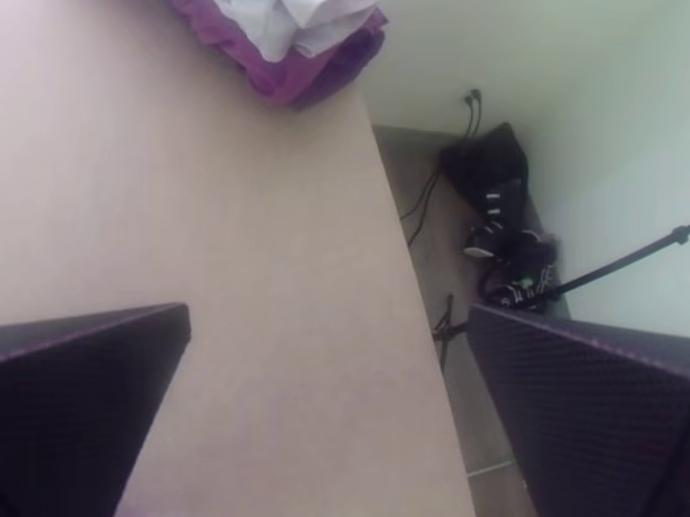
how much deeper in the frame is pixel (x=581, y=161) than pixel (x=111, y=293)
Report lengths in inches. Return JSON. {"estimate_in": 48.0}
Quick one: depth of pixel (x=322, y=309) in inches? Return JSON. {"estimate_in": 12.3}
Which is closer: pixel (x=623, y=209), pixel (x=213, y=333)? Return JSON. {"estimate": "pixel (x=213, y=333)"}
Guess how far pixel (x=418, y=125) is from the lens. Report lengths in inches. Return JSON. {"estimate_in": 59.8}
Estimate how far pixel (x=581, y=161) lies from pixel (x=403, y=416) in the physical scene. Report lengths in inches. Return JSON. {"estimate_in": 58.7}
